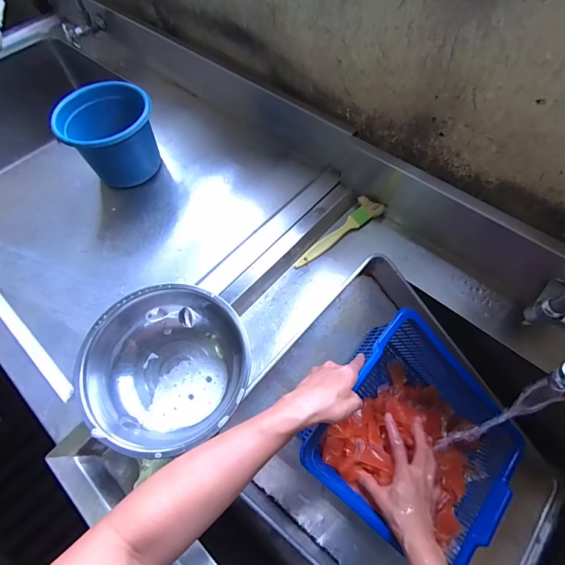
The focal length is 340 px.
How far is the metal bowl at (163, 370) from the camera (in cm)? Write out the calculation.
Edge pixels: (164, 283), (164, 458)
Actual span ≈ 25.5 cm
Apparent span = 458 − 283 = 175 px
Depth = focal length × actual span / apparent span = 340 × 25.5 / 175 = 49.5 cm
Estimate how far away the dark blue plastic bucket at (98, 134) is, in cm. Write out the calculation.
Edge pixels: (53, 134), (154, 134)
Actual span ≈ 20.7 cm
Apparent span = 154 − 53 = 101 px
Depth = focal length × actual span / apparent span = 340 × 20.7 / 101 = 69.7 cm
